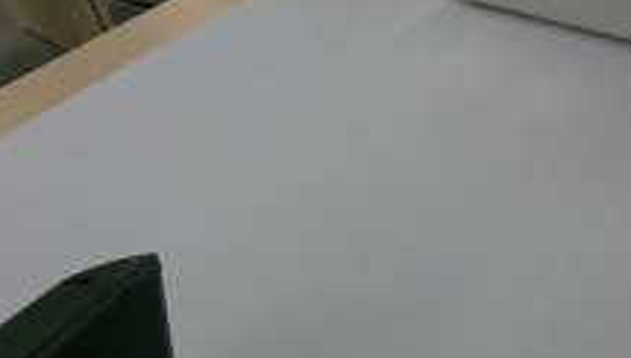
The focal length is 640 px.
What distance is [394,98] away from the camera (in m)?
0.343

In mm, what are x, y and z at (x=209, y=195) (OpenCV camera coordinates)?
(-47, 8, 310)

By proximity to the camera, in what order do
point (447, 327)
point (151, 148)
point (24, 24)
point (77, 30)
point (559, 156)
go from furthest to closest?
point (24, 24) > point (77, 30) > point (151, 148) > point (559, 156) > point (447, 327)

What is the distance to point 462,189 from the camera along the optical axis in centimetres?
28.0

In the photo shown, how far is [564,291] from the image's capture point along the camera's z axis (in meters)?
0.226

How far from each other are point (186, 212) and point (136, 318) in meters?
0.222

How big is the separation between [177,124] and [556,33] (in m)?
0.220

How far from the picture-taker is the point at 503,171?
0.928ft

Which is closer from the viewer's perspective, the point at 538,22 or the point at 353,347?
the point at 353,347

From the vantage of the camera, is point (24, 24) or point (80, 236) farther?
point (24, 24)

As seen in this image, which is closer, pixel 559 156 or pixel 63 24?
pixel 559 156

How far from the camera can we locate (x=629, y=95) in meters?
0.308

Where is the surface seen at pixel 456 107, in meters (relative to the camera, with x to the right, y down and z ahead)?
(0.074, -0.037, 0.327)

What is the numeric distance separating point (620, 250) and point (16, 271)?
9.95 inches

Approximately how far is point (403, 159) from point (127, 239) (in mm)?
128

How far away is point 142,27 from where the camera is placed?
0.502 m

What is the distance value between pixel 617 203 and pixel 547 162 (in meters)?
0.039

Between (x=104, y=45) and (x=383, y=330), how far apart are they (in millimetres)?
345

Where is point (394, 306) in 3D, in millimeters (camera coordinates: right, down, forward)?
(30, 48, 238)

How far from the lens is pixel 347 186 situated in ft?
0.972

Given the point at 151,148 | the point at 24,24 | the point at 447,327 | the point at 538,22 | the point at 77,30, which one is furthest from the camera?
the point at 24,24

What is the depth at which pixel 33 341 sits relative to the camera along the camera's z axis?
71 millimetres

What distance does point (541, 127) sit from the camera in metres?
0.302
